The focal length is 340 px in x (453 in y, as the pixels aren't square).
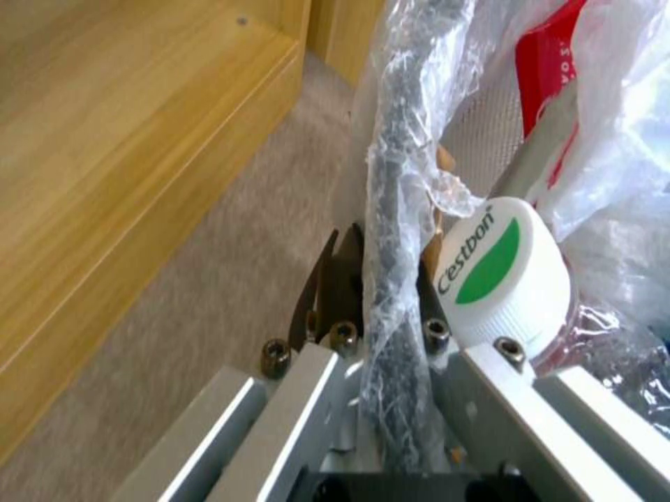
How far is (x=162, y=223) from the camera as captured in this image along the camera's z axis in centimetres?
34.9

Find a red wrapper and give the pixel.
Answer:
(548, 63)

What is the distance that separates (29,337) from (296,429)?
0.292 metres

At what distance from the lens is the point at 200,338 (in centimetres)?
37.6

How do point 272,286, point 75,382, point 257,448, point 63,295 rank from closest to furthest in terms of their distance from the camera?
point 257,448 → point 63,295 → point 75,382 → point 272,286

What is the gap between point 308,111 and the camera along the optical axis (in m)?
0.534

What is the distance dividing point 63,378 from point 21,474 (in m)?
0.065

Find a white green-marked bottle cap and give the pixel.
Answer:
[502, 272]

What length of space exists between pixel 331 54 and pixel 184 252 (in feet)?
1.128

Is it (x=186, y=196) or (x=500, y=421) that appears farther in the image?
(x=186, y=196)

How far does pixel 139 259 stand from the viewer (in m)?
0.339

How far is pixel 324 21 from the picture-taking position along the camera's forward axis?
0.541m

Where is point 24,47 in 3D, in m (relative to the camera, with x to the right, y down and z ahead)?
(-0.317, -0.158, 0.344)

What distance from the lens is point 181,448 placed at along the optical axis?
0.072 metres

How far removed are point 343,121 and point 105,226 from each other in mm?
357

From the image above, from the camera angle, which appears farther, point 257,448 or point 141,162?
point 141,162

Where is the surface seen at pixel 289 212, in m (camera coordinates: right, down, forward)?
(-0.061, -0.042, 0.464)

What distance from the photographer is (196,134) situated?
0.360m

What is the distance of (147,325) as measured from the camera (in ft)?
1.194
